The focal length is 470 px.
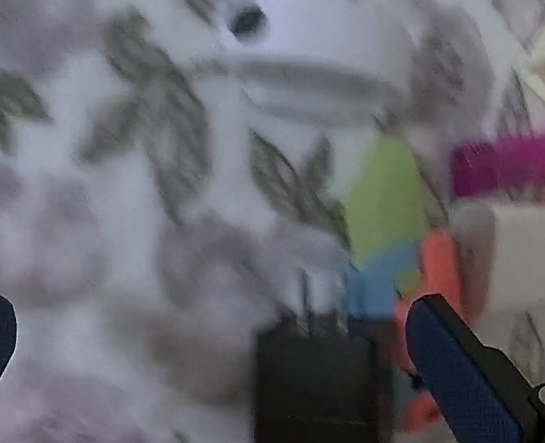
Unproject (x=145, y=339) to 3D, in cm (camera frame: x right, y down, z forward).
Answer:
(-4.0, 3.9, 14.3)

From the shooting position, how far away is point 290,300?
156mm

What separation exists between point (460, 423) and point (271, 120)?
0.350 ft

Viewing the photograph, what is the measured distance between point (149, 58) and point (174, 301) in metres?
0.08

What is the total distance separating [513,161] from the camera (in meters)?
0.17

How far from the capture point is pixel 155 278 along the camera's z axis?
14.2 centimetres

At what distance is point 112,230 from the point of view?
0.451 feet

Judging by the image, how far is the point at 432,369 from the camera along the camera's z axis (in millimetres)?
104

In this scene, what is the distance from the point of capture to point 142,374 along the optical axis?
143 mm

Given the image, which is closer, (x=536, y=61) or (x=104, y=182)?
(x=104, y=182)

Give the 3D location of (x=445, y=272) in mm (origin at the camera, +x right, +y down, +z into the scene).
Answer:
(58, 18, 149)

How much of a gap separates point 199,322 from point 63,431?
0.06m

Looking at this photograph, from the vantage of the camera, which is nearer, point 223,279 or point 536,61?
point 223,279

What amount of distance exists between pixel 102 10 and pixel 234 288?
0.329 ft

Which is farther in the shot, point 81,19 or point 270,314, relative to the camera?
point 270,314

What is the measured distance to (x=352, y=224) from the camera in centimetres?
15.1

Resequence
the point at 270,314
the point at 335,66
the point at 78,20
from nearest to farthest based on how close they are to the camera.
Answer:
the point at 335,66 < the point at 78,20 < the point at 270,314

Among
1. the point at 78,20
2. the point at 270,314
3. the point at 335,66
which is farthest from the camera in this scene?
the point at 270,314

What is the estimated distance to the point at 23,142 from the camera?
12.8cm

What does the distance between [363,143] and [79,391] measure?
0.13 meters

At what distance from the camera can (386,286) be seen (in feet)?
0.48

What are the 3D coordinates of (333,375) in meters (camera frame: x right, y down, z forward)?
(0.018, 0.043, 0.124)

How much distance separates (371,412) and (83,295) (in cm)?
9.3
